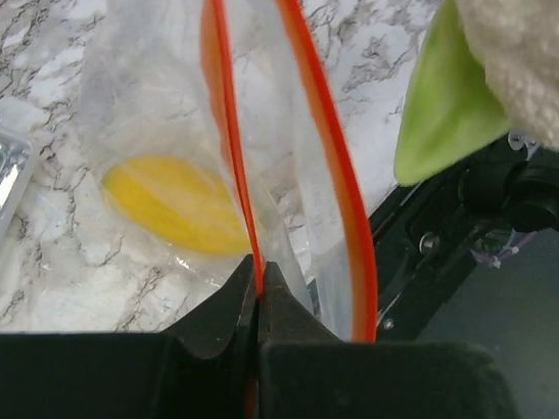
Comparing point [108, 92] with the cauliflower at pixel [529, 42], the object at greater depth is point [108, 92].
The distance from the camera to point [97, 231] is 299 mm.
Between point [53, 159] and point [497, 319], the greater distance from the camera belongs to point [497, 319].
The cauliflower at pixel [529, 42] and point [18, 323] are 331 mm apart.
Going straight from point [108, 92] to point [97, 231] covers 103 mm.
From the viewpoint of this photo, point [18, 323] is 281 mm away.
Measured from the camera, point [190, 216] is 307 mm away.
